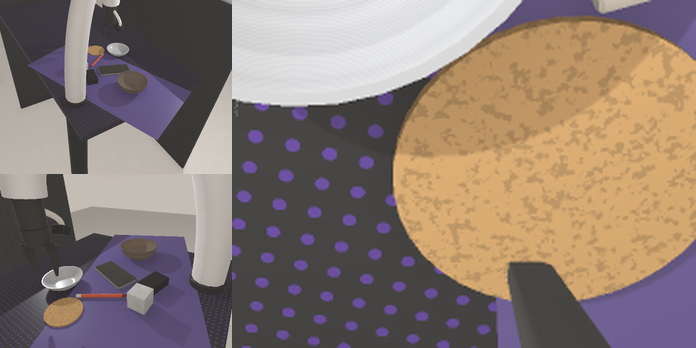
How far does the camera sit from point (374, 304) (centimeters)?
21

For this image, is the camera closer to point (642, 57) or not, when compared with point (600, 246)? True or false?
true

How far is it from the coaster at (562, 156) over to point (353, 154) (centimeters)?
6

Estimate depth: the coaster at (562, 156). Answer in centimeters.
18

What's the range from the camera to point (353, 154) (centimeters)?
18

Not the pixel distance, the real one: how far is point (374, 304) from point (600, 246) (centimeters)?
7

